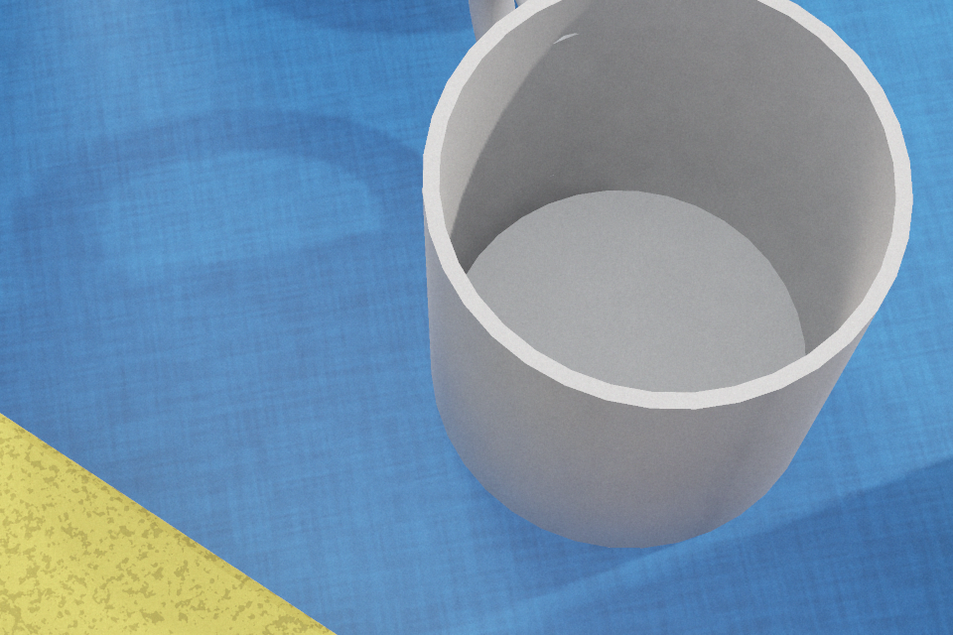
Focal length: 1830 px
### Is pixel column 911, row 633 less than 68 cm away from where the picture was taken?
Yes.

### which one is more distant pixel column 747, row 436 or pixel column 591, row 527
pixel column 591, row 527

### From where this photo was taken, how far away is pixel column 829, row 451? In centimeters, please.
40.8

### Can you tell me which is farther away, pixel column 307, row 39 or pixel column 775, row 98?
pixel column 307, row 39

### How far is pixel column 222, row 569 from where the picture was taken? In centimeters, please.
35.8

